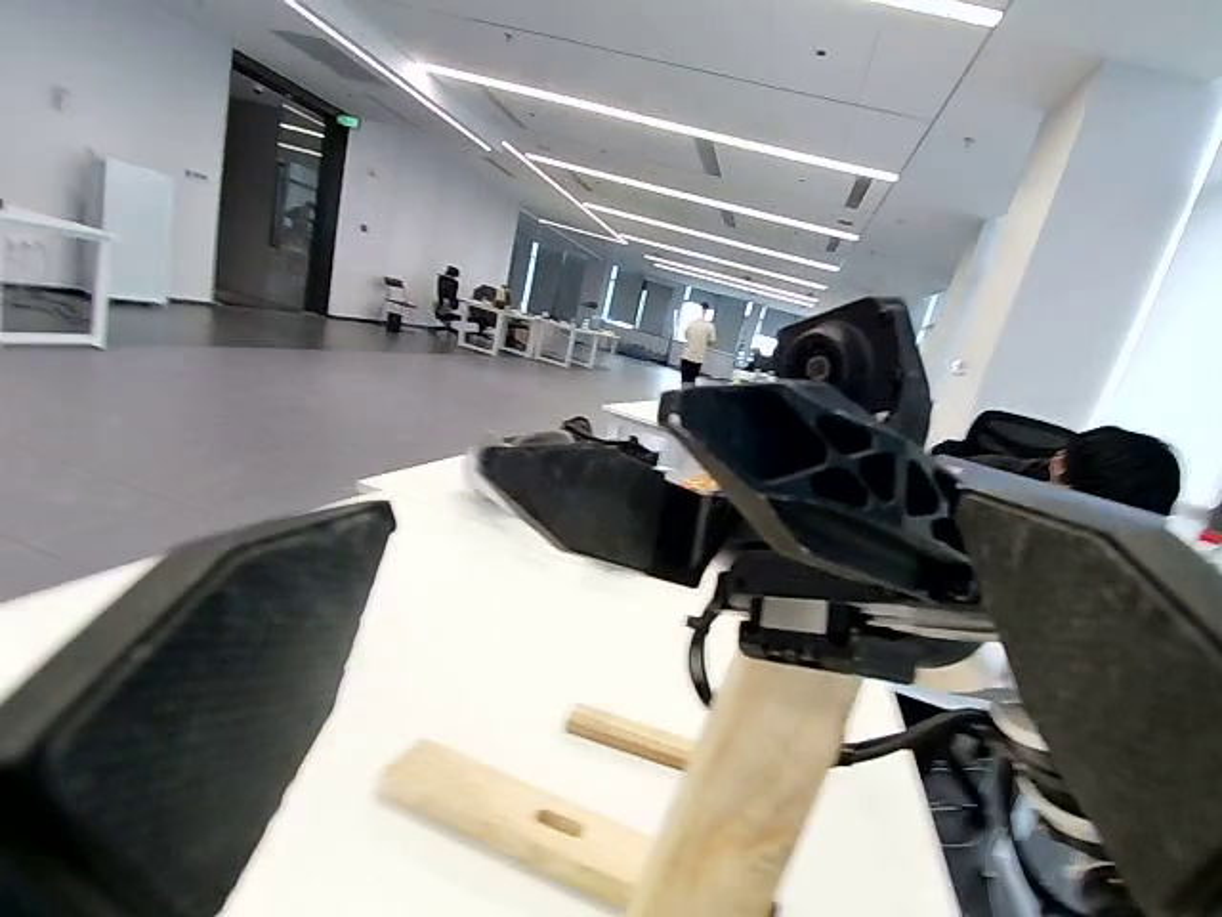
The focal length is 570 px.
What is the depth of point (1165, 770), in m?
0.056
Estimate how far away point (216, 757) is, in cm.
6.9
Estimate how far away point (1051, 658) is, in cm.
6.9
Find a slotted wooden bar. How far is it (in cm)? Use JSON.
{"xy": [501, 818], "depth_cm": 32.0}
